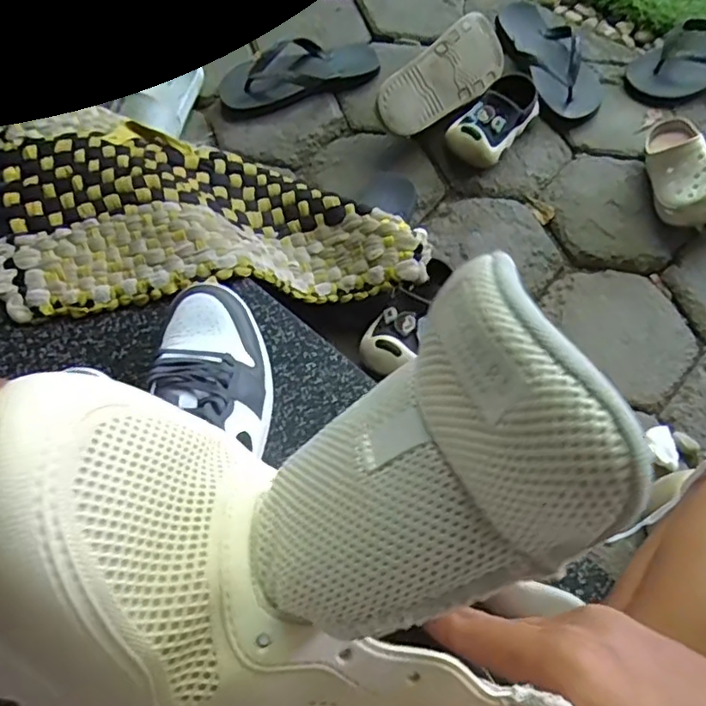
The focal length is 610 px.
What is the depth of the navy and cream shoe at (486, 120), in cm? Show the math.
Opposite edges: (533, 83), (459, 158)
Actual span across the view ≈ 15.6 cm
Apparent span = √((533 - 459)² + (158 - 83)²) = 105 px
Depth = focal length × actual span / apparent span = 610 × 15.6 / 105 = 90.6 cm
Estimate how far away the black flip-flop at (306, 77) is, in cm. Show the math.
Opposite edges: (218, 96), (376, 51)
Actual span across the view ≈ 25.9 cm
Apparent span = √((376 - 218)² + (96 - 51)²) = 164 px
Depth = focal length × actual span / apparent span = 610 × 25.9 / 164 = 96.3 cm
